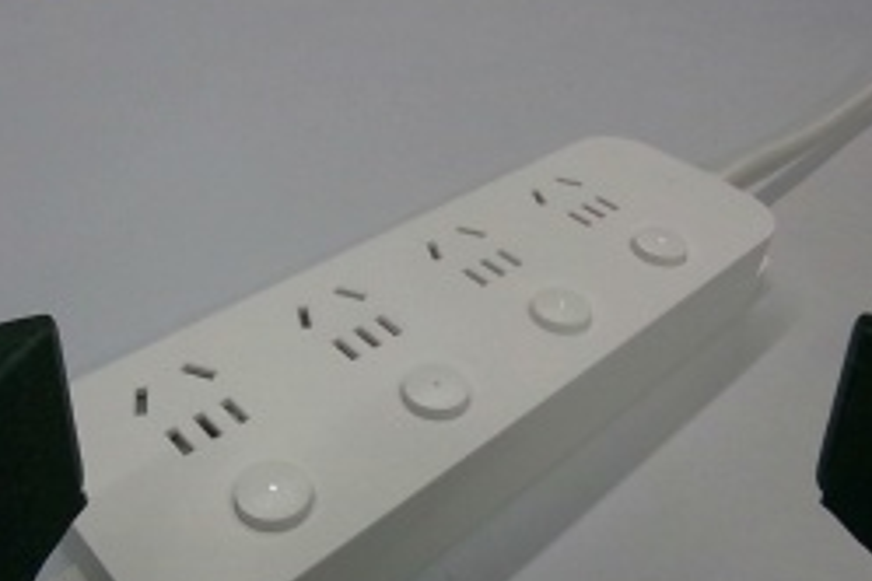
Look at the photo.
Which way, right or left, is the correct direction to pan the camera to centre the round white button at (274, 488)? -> Left
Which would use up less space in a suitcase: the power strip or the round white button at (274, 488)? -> The round white button
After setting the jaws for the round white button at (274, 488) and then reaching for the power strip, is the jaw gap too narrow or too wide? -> Too narrow
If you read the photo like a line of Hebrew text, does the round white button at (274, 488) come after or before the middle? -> After
